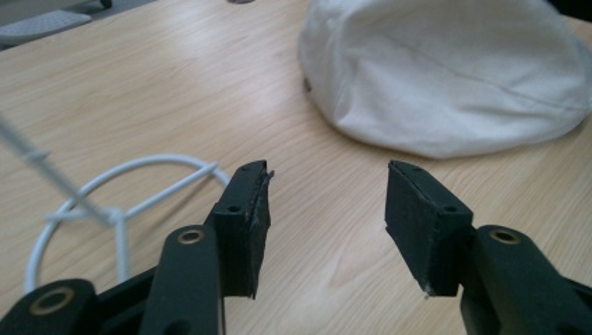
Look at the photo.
The distance from the camera to the point at x=419, y=13 exceeds that to the point at x=31, y=286 by 3.9 centimeters.
The distance from the point at x=196, y=159 to the cap located at x=447, y=70 is 21.0 centimeters.
The estimated depth of the cap located at x=447, y=70 from the camera is 23.6 centimeters.
Along the camera's viewing axis, the point at x=288, y=27 is 36.9 centimeters out.
The estimated distance from the point at x=31, y=286 to the point at x=76, y=129 is 14.3 centimeters.
Of the point at x=76, y=129 and the point at x=545, y=126, the camera is closer to the point at x=545, y=126.
From where the picture was taken, the point at x=529, y=172 is about 22.3 centimeters away.
distance from the point at x=419, y=13 to the point at x=288, y=27 is roughly 18.7 centimeters
